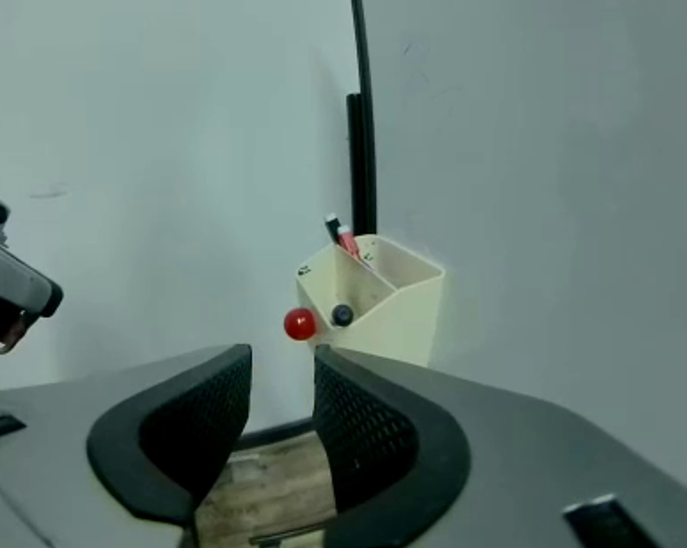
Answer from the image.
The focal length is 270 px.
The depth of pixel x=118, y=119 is 42.2 centimetres.
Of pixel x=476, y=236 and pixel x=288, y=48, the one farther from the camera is pixel x=288, y=48.
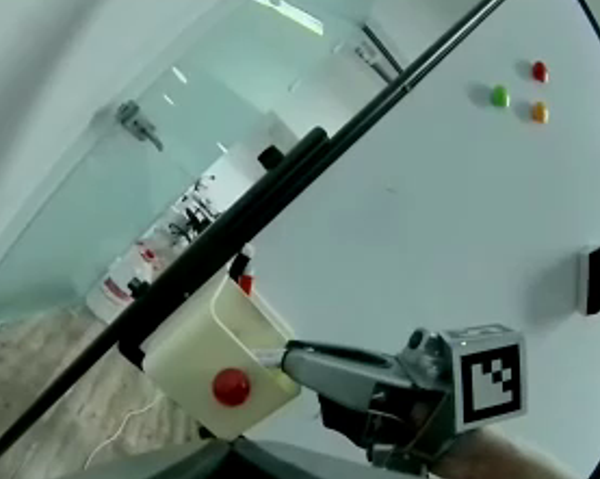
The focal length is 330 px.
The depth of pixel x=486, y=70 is 39.3 centimetres.
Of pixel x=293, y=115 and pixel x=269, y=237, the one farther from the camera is pixel x=293, y=115.
